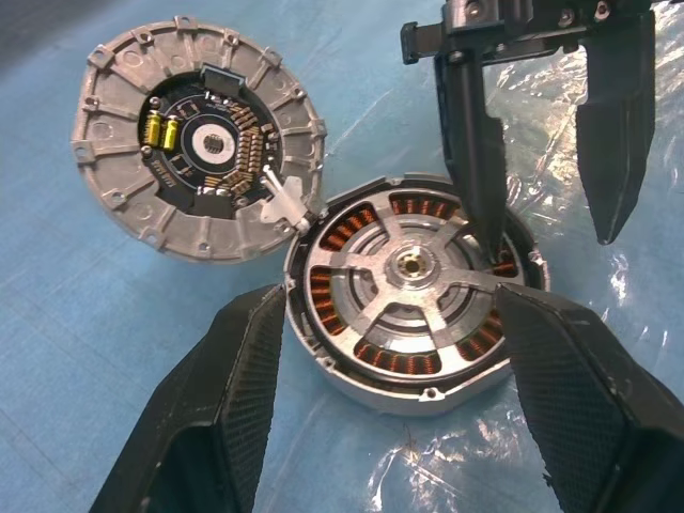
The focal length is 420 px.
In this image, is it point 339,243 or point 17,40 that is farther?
point 17,40

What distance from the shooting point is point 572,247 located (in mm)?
179

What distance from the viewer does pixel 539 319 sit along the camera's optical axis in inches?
3.28

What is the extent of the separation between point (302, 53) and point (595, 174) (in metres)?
0.223

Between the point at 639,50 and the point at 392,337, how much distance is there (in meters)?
0.119

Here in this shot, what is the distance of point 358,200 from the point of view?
16.9 centimetres

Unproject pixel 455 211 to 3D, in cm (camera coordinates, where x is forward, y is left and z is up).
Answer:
(16.6, -4.4, 2.0)

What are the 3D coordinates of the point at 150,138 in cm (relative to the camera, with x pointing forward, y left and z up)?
(14.5, 6.8, 4.3)

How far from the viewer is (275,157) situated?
165mm

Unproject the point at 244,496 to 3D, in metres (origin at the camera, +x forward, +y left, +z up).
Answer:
(0.070, 0.017, -0.040)

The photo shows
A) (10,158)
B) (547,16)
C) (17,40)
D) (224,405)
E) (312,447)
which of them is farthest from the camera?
(17,40)

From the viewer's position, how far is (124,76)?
0.140 metres

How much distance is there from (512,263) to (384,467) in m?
0.086

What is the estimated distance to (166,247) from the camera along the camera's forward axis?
14.5 cm

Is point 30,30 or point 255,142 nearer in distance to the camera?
point 255,142

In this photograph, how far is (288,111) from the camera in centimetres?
16.3

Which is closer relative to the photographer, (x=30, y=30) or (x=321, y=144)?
(x=321, y=144)

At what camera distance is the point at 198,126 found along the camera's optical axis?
15.4cm

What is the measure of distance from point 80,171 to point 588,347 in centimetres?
15.1

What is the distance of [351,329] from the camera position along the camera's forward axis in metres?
0.144

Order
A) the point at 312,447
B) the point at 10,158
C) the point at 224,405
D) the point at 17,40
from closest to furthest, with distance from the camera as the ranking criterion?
1. the point at 224,405
2. the point at 312,447
3. the point at 10,158
4. the point at 17,40

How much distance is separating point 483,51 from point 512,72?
5.38 inches

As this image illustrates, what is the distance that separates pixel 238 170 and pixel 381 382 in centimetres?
9.3
